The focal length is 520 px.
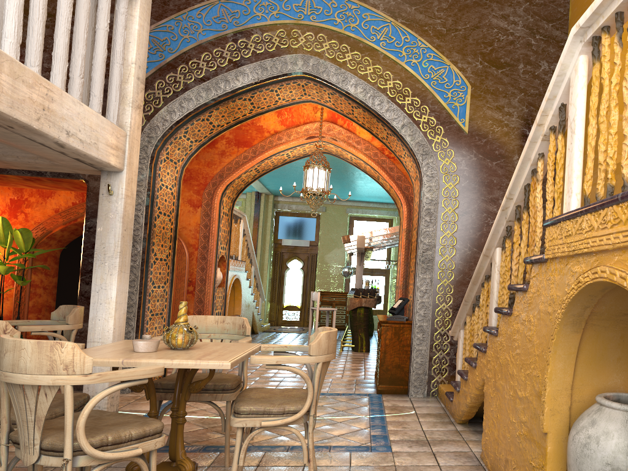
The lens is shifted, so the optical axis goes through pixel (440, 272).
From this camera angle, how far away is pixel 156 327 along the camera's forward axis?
740 centimetres

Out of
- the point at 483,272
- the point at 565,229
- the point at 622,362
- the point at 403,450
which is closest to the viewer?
the point at 565,229

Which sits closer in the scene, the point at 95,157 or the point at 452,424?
the point at 95,157

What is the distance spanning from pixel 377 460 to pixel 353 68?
5.32 meters

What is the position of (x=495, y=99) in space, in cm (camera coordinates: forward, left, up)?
(761, -77, 253)

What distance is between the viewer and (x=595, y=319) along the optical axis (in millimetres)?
3037

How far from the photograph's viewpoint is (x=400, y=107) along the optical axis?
740 cm

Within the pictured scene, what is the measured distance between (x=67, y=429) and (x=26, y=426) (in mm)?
250

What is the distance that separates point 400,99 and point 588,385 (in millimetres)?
5476

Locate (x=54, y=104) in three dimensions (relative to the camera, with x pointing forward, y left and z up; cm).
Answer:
(374, 278, 121)

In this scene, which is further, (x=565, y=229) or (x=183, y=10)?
(x=183, y=10)

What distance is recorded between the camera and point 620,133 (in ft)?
21.2

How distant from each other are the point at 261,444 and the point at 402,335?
114 inches

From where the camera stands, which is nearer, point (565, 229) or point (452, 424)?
point (565, 229)

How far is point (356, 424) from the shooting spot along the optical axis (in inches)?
223

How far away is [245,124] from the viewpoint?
10.1 m

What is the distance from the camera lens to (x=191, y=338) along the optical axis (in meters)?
3.63

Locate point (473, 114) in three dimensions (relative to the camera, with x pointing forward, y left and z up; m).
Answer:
(7.55, -0.44, 2.29)

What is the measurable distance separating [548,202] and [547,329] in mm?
901

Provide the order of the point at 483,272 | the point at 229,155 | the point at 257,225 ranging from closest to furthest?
the point at 483,272 → the point at 229,155 → the point at 257,225

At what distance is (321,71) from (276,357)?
498 cm

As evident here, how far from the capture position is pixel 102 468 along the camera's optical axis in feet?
8.88

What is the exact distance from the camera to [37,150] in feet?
13.6
